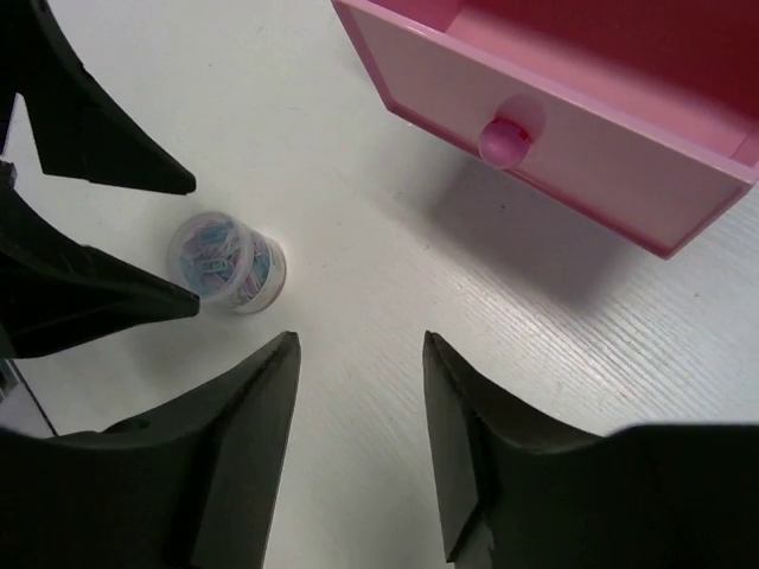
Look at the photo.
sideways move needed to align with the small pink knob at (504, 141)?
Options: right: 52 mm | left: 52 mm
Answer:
right: 52 mm
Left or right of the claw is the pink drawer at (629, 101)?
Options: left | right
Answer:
right
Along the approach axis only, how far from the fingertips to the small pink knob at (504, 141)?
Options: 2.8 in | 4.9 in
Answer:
2.8 in
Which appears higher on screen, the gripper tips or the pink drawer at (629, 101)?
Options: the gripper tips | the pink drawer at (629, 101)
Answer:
the pink drawer at (629, 101)
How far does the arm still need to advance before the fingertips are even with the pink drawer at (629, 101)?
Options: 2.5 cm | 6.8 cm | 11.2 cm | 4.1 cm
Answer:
11.2 cm
